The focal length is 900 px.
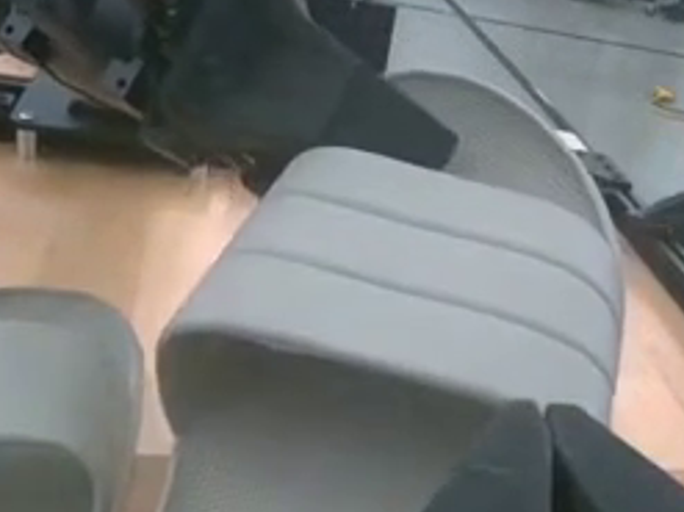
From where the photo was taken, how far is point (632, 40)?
4.190m

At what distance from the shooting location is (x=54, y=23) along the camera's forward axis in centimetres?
24.8

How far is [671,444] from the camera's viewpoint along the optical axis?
41.5cm

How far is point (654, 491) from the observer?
0.078m

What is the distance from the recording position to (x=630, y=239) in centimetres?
63.1

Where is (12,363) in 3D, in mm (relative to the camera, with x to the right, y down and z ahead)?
(-87, 29, 249)

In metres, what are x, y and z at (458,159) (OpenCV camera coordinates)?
(0.032, -0.026, 0.245)

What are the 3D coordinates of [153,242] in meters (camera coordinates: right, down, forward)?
(-0.102, -0.007, 0.514)

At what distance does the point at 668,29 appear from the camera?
4182 mm

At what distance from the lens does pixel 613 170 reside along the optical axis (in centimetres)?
70.1

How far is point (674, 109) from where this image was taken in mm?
3741

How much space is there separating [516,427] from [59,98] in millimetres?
558

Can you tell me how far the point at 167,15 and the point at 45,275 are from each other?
24.3 centimetres

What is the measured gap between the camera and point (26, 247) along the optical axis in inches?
19.17
